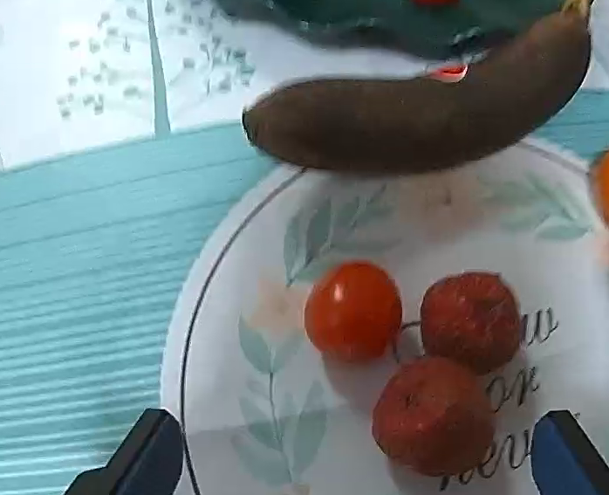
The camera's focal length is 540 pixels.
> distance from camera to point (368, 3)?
About 22.4cm.
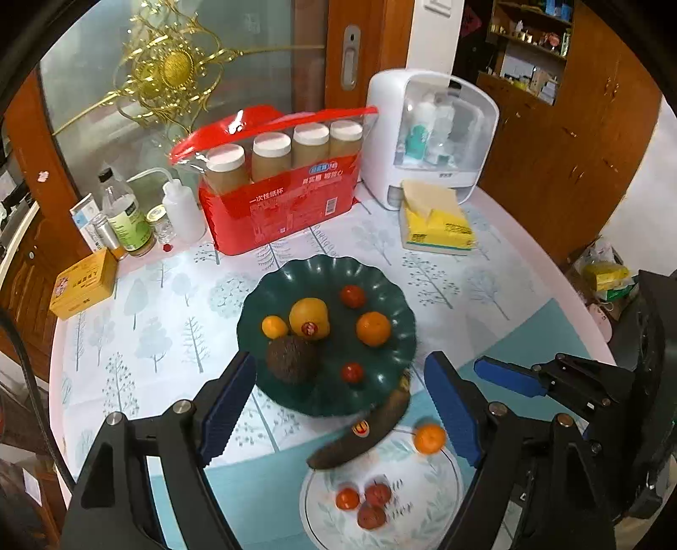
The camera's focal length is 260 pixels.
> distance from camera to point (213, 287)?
About 39.4cm.
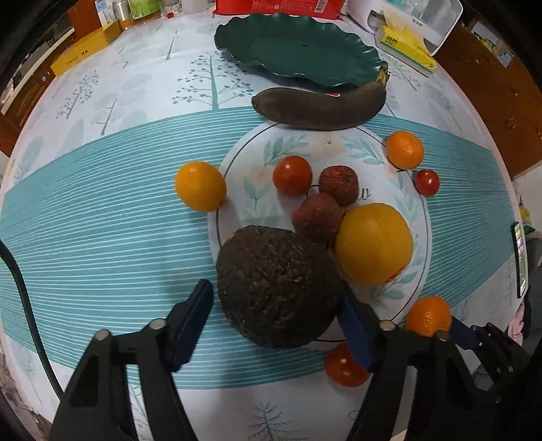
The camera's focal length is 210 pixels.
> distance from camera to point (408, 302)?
About 14.2cm.
